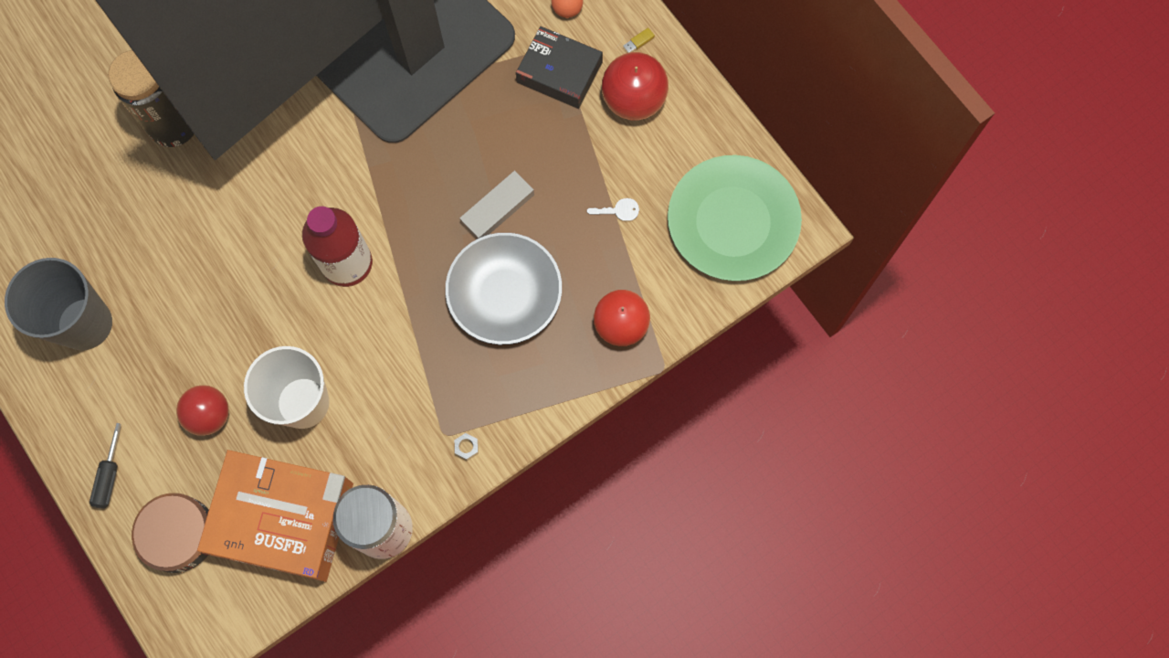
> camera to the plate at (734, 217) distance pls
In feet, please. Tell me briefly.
That's 4.9 feet.
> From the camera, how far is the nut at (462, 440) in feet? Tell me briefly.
4.6 feet from the camera.
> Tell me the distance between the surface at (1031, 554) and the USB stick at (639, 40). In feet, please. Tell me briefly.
Around 3.6 feet.
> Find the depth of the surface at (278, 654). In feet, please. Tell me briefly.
Around 6.6 feet.
